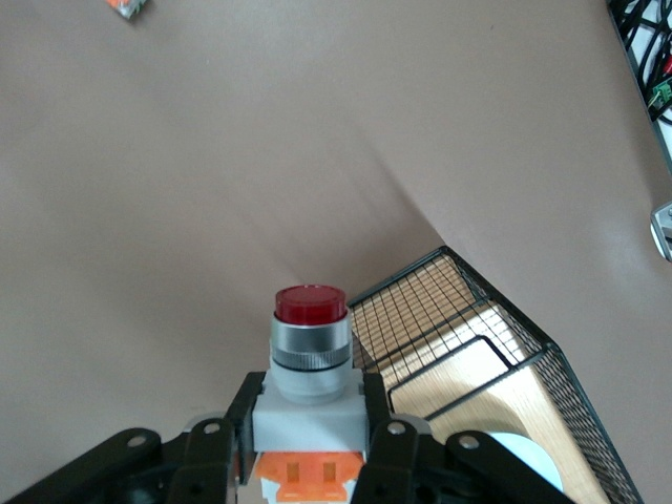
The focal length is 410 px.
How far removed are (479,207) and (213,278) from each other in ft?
1.126

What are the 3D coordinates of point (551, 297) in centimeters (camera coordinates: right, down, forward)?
(28.5, 5.5, 54.3)

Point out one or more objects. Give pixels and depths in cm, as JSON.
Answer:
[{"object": "red button", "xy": [309, 352], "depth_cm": 12.9}]

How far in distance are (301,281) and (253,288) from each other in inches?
2.44

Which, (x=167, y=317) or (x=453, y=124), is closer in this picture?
(x=453, y=124)

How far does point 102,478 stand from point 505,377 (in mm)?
256

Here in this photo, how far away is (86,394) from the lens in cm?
55.2

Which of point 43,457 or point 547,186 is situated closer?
point 547,186

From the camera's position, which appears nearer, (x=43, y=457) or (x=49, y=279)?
(x=49, y=279)

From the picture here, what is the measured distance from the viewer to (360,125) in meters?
0.467

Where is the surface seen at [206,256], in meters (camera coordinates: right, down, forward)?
(-0.165, 0.000, 0.504)

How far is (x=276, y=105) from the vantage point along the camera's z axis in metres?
0.457

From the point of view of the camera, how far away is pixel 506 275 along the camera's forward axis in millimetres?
530

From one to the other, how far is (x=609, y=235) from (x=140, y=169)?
58.7 cm

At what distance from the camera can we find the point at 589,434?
338 millimetres

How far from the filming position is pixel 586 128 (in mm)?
481

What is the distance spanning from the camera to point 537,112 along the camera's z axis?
473mm

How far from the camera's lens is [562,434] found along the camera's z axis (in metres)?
0.404
